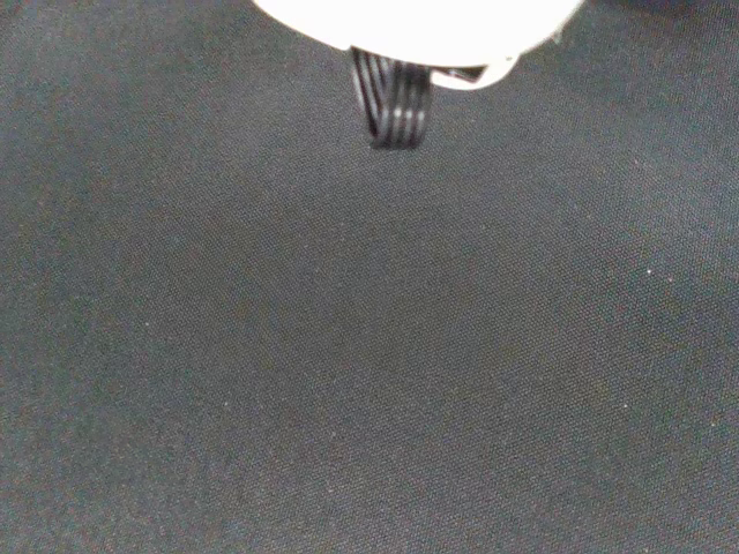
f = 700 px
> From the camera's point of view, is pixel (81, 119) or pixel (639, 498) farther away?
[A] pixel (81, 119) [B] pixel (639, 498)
[A] pixel (81, 119)
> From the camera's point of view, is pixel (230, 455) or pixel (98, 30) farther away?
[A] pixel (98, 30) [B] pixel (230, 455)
[A] pixel (98, 30)
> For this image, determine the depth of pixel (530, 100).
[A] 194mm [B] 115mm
[A] 194mm
